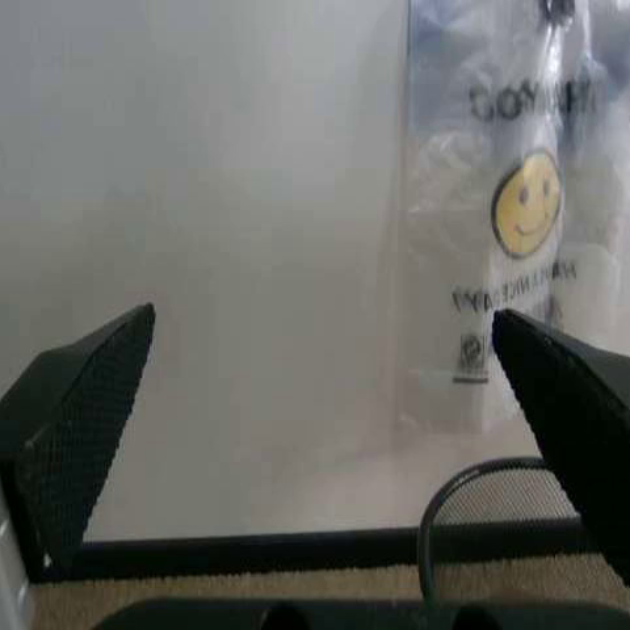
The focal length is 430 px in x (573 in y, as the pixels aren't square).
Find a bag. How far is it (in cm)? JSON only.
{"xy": [517, 235], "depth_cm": 43.6}
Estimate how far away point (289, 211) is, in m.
0.479
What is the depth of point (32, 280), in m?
0.493
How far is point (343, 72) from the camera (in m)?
0.441
